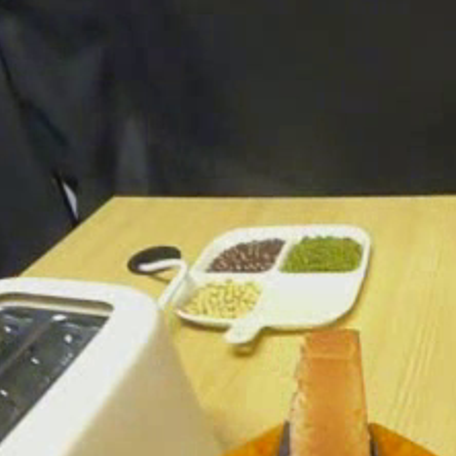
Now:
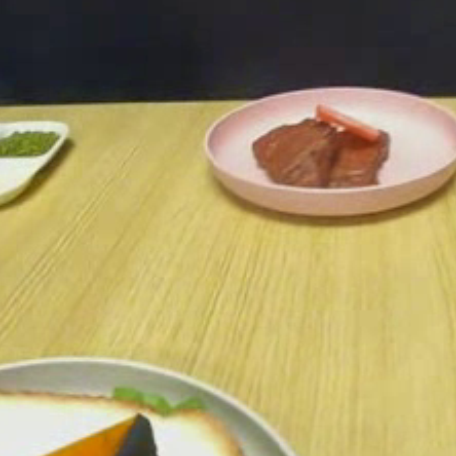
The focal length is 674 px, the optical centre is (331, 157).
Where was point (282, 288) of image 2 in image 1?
out of view
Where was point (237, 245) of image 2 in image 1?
out of view
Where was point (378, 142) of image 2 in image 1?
out of view
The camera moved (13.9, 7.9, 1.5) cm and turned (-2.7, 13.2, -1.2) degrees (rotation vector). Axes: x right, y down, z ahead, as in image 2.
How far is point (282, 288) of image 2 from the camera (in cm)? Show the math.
Same point in image 1: out of view, so can't triangulate
Depth: about 39.0 cm
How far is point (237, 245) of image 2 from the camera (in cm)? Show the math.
Same point in image 1: out of view, so can't triangulate
Depth: about 44.2 cm
